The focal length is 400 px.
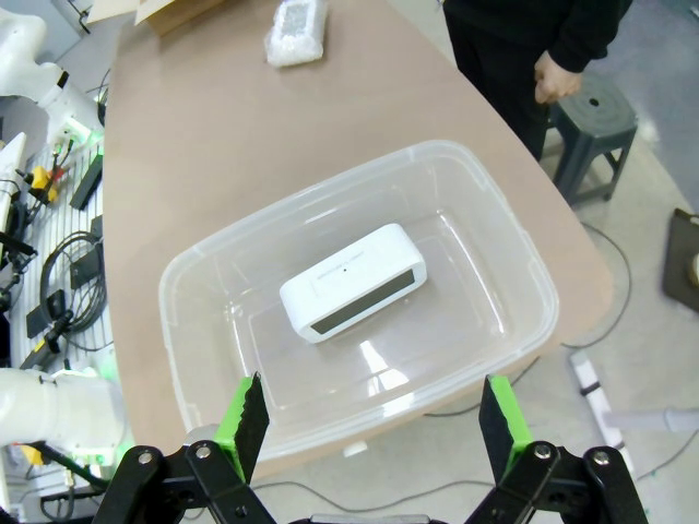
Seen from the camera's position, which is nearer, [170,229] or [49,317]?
[170,229]

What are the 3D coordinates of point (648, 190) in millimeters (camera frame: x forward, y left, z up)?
(1271, -1210, 325)

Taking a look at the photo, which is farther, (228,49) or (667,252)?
(667,252)

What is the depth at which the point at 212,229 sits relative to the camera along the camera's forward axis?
49.8 cm

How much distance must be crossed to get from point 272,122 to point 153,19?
20.10 inches

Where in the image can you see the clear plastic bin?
(480, 207)

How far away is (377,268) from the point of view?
352mm

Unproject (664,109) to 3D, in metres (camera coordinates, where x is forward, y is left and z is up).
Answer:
(1.384, -1.536, 0.786)

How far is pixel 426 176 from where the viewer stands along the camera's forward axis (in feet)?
1.240

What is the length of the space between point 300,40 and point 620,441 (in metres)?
1.382

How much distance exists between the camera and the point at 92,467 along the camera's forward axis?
0.528 metres

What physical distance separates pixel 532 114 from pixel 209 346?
0.768 meters

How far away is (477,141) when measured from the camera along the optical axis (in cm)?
46.0

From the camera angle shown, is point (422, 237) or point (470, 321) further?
point (422, 237)

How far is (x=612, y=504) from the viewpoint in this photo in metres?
0.064

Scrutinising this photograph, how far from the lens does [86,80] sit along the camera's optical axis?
2448 millimetres

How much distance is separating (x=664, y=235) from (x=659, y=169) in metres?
0.321

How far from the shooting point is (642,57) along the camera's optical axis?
151.2cm

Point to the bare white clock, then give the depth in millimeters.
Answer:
(351, 282), 352 millimeters
